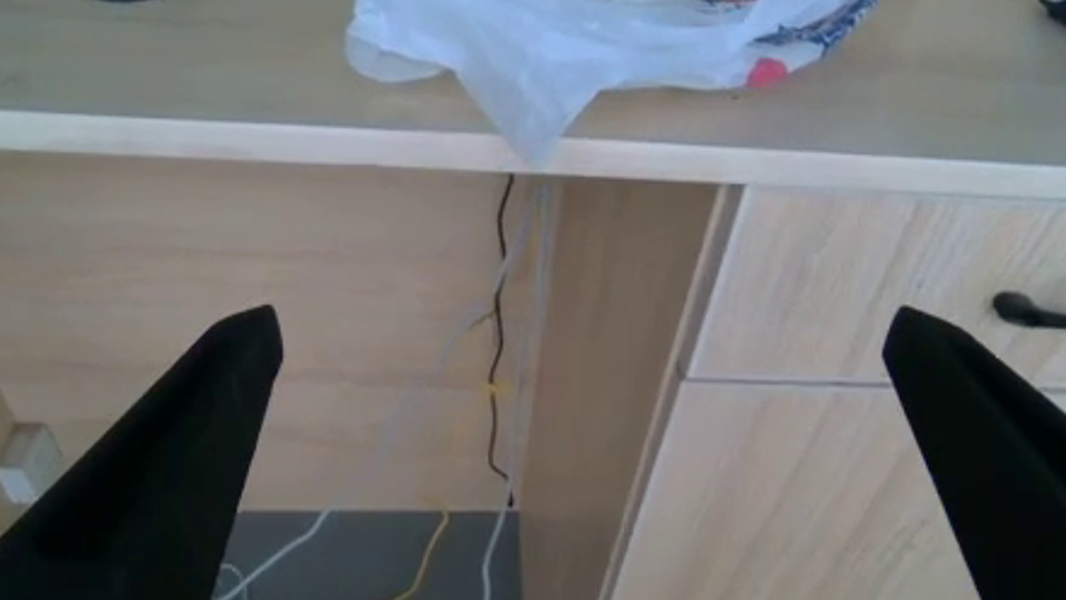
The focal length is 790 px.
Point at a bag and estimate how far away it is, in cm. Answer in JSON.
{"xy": [728, 20], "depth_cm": 31.8}
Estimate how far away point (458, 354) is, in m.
1.015
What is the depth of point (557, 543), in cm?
82.2
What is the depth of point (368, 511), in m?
1.224
